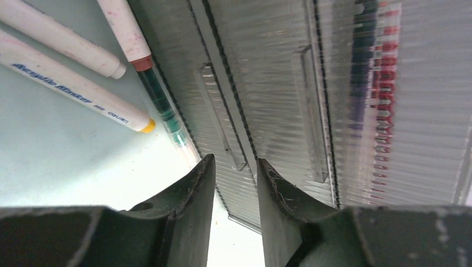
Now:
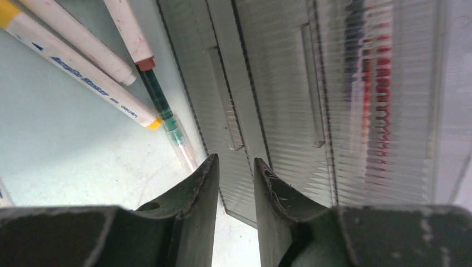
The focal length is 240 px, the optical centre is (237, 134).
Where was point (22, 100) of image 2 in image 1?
out of view
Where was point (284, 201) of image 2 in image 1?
on the gripper
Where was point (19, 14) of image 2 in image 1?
out of view
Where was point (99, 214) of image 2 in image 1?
on the gripper
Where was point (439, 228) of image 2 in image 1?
on the gripper
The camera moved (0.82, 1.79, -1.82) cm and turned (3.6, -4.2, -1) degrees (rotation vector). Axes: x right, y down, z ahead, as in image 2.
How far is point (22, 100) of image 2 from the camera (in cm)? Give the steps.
Match in image 1: out of view, so can't triangulate
Estimated depth ~ 12.3 cm
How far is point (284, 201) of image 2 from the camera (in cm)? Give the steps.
Match in image 1: it moves with the camera, so can't triangulate
Estimated depth ~ 8.0 cm
